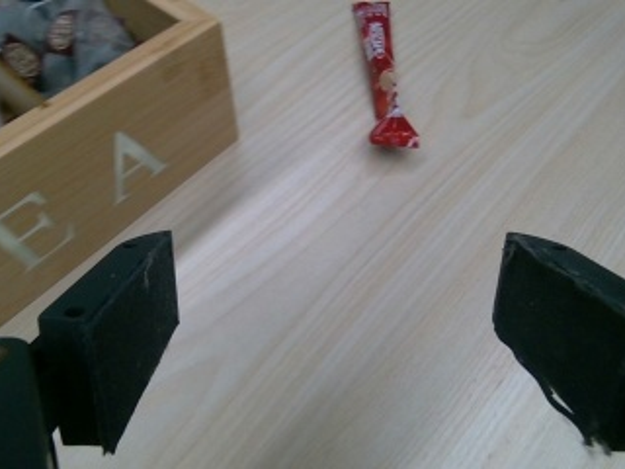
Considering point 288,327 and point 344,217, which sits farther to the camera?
point 344,217

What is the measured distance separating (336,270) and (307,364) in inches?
1.84

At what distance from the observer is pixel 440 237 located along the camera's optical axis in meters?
0.215

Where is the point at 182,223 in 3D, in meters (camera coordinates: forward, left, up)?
(0.213, 0.066, 0.006)

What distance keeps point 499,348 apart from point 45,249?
0.202 m

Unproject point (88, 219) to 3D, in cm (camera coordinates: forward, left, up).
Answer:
(18.8, 10.2, 0.7)

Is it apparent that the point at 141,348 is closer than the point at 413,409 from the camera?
Yes

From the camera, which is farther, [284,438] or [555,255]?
[284,438]

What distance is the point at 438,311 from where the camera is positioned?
195 mm

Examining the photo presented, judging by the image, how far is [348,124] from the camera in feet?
0.830

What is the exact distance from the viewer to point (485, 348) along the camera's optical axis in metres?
0.187

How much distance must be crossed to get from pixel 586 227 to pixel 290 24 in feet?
0.752

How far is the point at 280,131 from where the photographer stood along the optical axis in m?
0.248

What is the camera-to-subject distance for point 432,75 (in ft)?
0.913

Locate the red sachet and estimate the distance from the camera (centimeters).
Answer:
(385,73), 25.1 centimeters

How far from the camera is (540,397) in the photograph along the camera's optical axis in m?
0.177

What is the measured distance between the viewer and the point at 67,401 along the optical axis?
0.213 feet
